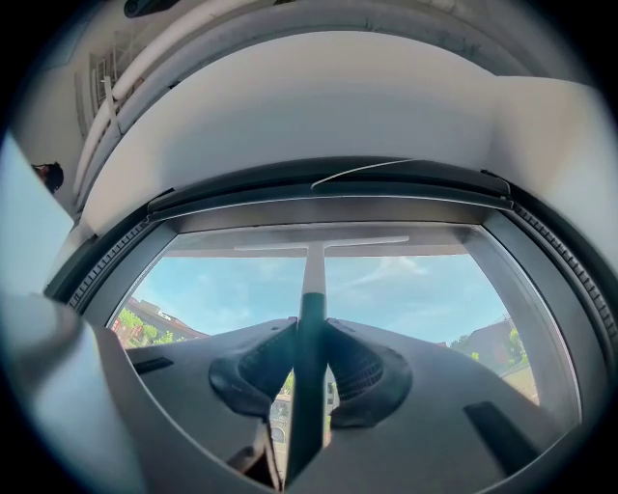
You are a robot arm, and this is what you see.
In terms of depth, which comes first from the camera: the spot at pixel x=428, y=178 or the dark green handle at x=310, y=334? Looks like the dark green handle at x=310, y=334.
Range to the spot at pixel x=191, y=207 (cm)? About 19.9 centimetres from the camera.
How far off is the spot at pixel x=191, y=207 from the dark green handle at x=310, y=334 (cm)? That's roughly 25.8 centimetres.
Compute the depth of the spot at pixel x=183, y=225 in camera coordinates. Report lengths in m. The depth is 0.283 metres.
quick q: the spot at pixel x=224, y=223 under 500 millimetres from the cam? Yep
